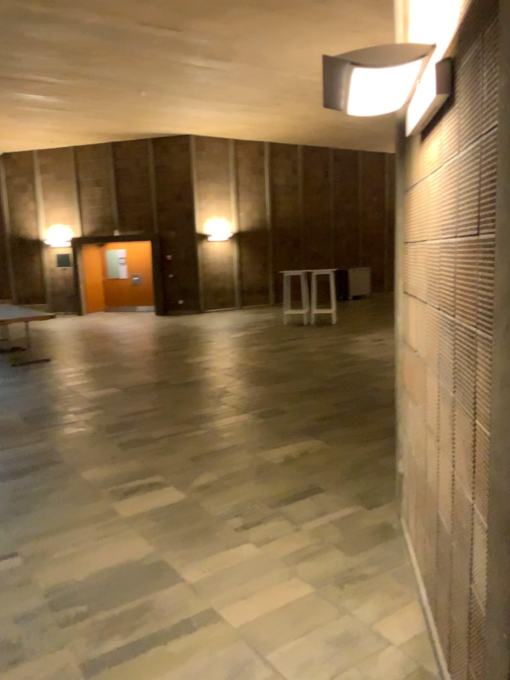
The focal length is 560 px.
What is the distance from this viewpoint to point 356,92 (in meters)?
2.02

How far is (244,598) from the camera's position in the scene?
2.55 metres

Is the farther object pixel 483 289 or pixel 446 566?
pixel 446 566

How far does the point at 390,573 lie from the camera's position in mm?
2680

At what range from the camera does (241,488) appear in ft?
12.2

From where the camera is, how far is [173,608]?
8.19 ft

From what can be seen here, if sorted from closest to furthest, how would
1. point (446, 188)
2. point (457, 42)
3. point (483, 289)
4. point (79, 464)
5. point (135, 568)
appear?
point (483, 289)
point (457, 42)
point (446, 188)
point (135, 568)
point (79, 464)

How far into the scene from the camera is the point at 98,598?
2.59 m

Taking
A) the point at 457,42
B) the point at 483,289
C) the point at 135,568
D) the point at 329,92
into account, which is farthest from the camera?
the point at 135,568

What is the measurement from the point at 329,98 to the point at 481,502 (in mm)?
1496

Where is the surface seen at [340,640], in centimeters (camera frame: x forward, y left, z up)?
(225, -34, -121)

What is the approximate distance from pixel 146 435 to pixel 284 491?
5.41ft

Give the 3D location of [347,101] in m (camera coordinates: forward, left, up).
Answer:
(2.08, -0.34, 0.88)

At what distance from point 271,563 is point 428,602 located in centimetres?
82

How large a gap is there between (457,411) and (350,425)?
3266 millimetres

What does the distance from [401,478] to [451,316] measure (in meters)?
1.54

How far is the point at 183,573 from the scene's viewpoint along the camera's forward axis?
9.06 ft

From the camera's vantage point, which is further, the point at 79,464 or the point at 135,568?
the point at 79,464

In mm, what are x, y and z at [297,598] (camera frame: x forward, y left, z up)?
(2535, -187, -1171)

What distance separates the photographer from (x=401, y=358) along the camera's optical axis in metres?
2.91

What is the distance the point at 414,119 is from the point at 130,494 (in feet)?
9.28

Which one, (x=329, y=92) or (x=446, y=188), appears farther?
(x=329, y=92)

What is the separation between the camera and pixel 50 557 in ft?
9.70
